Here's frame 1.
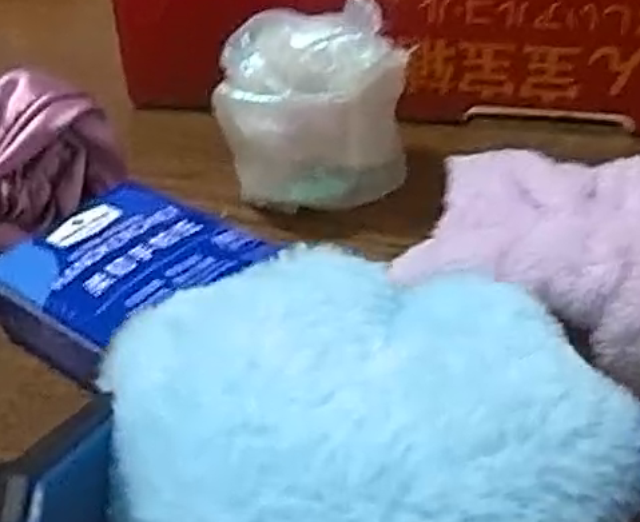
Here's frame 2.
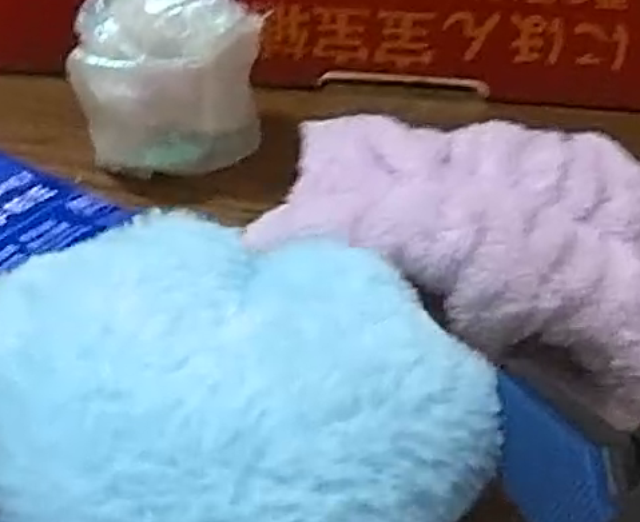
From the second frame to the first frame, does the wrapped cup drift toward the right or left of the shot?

right

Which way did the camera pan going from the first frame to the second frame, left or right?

right

